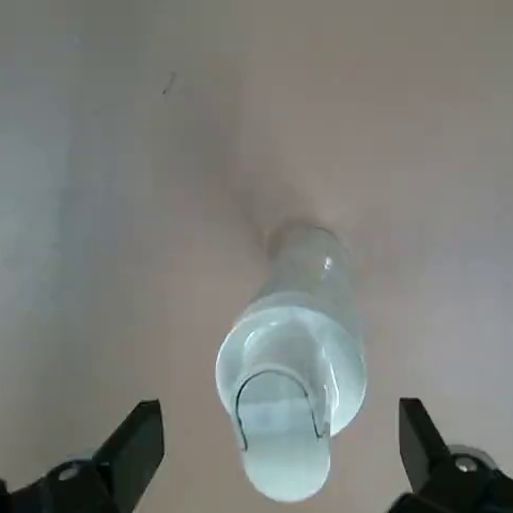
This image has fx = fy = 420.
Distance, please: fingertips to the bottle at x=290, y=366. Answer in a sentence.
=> The Euclidean distance from the gripper fingertips to the bottle at x=290, y=366 is 2.6 centimetres.
